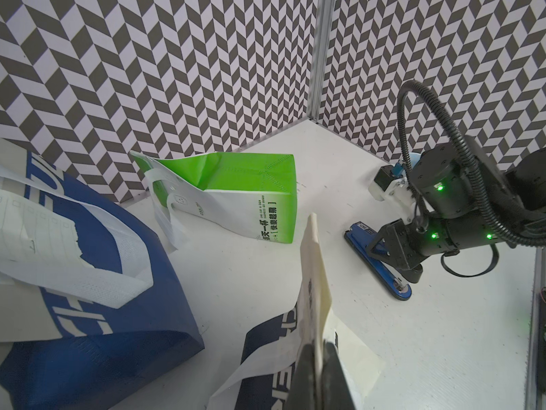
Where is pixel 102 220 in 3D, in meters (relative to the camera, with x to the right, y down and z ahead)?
(-0.177, 0.017, 0.272)

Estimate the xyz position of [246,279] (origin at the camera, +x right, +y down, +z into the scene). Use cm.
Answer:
(-4.0, 11.9, 38.9)

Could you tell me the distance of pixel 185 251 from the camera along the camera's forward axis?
42.7 centimetres

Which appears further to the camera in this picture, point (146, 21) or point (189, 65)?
point (189, 65)

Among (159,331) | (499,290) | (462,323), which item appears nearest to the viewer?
(159,331)

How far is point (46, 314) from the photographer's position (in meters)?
0.163

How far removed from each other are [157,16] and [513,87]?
0.679 meters

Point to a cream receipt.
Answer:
(21, 226)

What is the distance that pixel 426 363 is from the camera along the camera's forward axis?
0.293 meters

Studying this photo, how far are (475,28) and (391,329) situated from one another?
58.1cm

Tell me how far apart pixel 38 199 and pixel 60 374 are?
0.133 m

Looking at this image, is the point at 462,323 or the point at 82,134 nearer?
the point at 462,323

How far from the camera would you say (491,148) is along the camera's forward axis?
493mm

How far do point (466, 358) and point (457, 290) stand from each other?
0.366ft

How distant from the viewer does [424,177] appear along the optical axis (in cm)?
22.1

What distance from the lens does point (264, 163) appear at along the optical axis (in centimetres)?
39.6

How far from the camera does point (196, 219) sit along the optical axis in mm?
479

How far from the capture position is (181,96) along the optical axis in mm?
493
